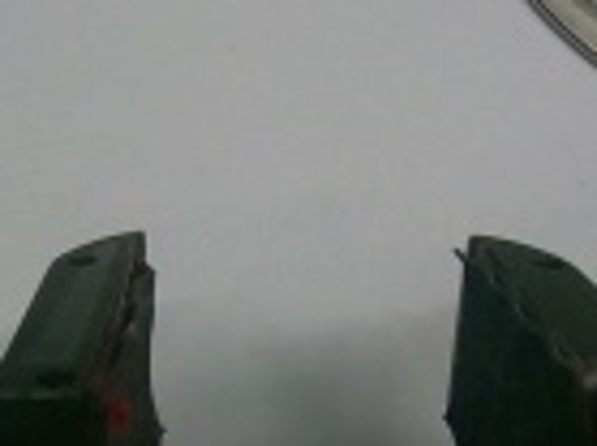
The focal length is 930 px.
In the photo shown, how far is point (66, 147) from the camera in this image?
144mm

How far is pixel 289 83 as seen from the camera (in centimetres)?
15.7

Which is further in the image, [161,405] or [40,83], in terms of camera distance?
[40,83]

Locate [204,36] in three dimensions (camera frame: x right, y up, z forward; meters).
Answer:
(-0.017, 0.032, 0.162)

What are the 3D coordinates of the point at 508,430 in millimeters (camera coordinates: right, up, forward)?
(17, -17, 76)

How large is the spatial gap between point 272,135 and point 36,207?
3.9cm

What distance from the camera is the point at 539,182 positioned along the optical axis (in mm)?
147

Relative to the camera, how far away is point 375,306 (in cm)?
13.0

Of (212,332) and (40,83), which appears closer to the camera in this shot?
(212,332)

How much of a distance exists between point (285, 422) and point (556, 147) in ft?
0.21

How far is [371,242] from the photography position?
0.449ft

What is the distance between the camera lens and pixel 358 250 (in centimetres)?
13.6

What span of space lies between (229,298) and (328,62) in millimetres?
52

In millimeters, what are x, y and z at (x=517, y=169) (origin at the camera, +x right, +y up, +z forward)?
(33, 8, 148)

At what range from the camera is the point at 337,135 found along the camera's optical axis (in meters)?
0.15

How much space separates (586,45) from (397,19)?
1.27 inches

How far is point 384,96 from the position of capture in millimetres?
156

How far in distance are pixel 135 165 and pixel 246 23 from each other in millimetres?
38

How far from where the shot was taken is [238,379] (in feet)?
0.40

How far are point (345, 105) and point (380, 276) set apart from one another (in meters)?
0.03
